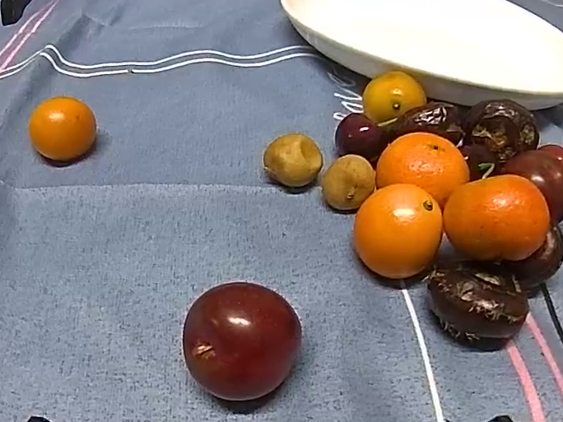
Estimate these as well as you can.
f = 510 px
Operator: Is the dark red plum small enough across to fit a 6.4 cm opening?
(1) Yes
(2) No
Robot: (1) Yes
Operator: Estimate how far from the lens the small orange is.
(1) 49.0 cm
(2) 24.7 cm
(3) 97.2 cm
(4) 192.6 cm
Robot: (2) 24.7 cm
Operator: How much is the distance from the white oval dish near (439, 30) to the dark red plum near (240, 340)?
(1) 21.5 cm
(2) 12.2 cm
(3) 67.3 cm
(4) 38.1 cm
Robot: (4) 38.1 cm
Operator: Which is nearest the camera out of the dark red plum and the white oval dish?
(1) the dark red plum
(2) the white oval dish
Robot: (1) the dark red plum
